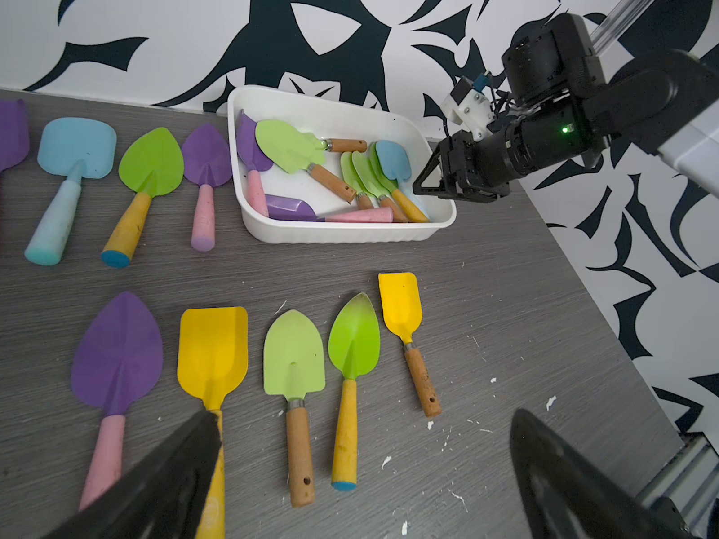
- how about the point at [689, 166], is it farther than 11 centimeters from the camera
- Yes.
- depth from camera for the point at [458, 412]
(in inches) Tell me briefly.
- From the lens, the point at [458, 412] is about 16.6 inches away.
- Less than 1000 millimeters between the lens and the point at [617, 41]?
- Yes.
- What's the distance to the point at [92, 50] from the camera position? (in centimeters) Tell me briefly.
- From the viewpoint of this photo, the point at [92, 50] is 40.0 centimeters away.
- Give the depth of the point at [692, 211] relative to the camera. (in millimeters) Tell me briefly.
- In camera coordinates, the point at [692, 211] has a depth of 574 millimeters.
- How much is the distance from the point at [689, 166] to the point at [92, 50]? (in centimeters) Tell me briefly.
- The distance of the point at [689, 166] from the point at [92, 50] is about 68.2 centimeters.
